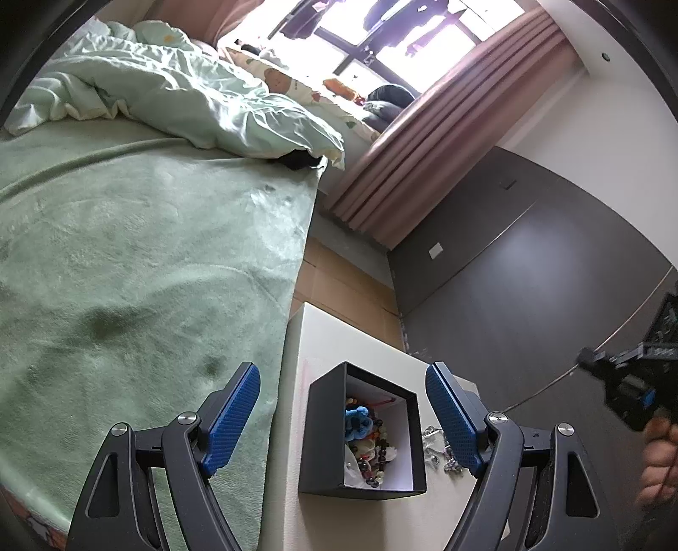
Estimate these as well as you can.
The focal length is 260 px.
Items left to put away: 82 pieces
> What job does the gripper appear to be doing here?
It seems to be sorting or putting away small trinkets using the open box.
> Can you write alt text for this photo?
A gripper with blue pads hovers over an open box of small items beside a bed in a bright bedroom.
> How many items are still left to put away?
There are 82 pieces left to put away.
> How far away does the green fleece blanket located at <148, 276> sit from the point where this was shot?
About 20.2 cm
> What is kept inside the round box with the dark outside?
The box is rectangular, not round; it holds jewellery-like trinkets.
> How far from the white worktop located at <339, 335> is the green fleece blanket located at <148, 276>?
About 24.0 cm
